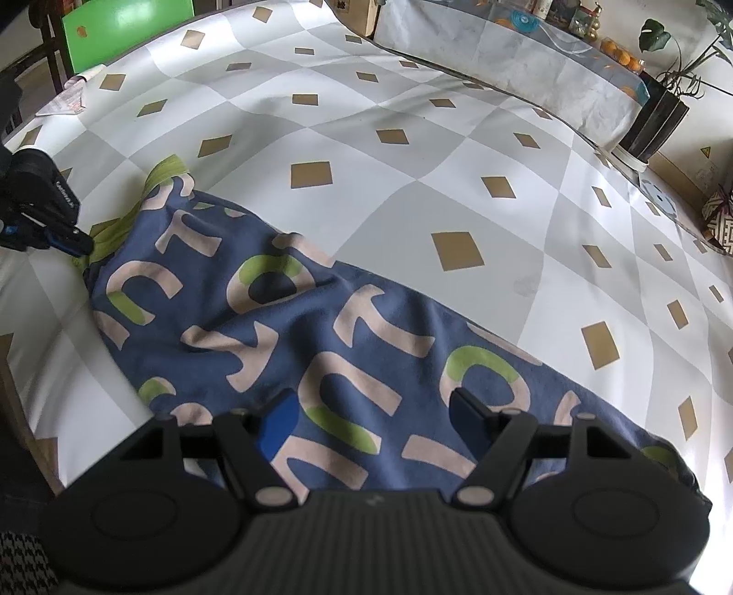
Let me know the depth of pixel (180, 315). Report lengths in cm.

23.4 cm, roughly.

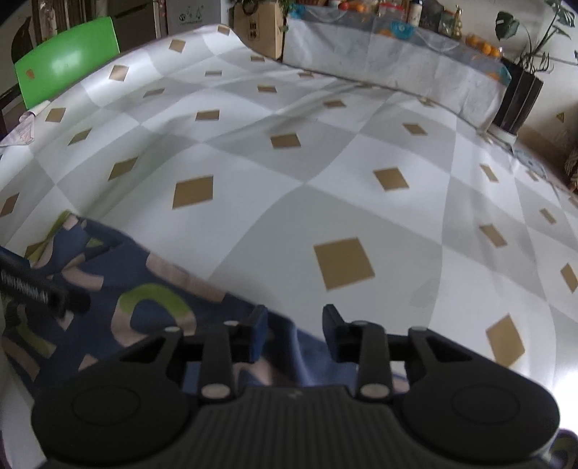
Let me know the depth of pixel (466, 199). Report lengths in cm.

34.7 cm, roughly.

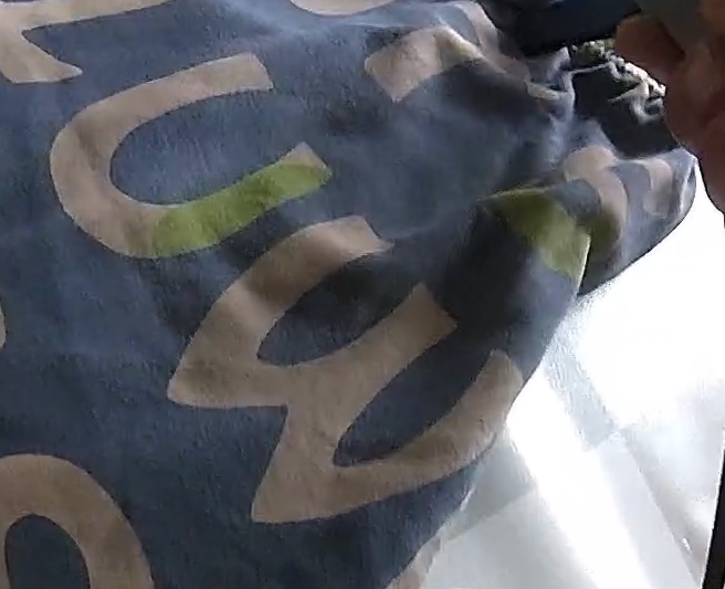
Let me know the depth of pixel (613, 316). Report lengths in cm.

26.3 cm, roughly.

